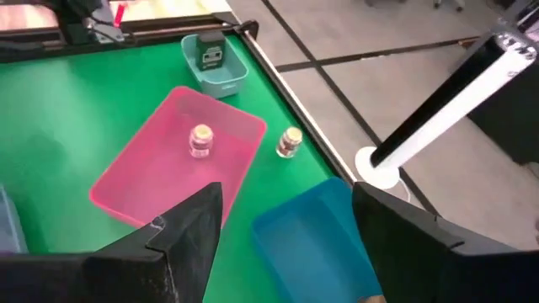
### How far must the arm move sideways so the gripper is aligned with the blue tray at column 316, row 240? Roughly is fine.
7 centimetres right

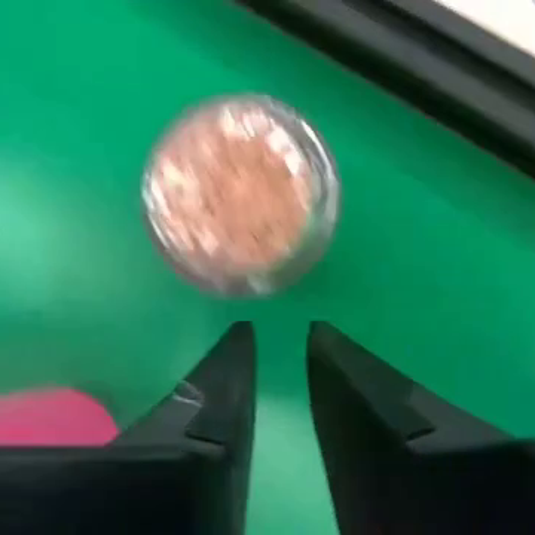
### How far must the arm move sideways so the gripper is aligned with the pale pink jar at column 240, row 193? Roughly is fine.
1 centimetre left

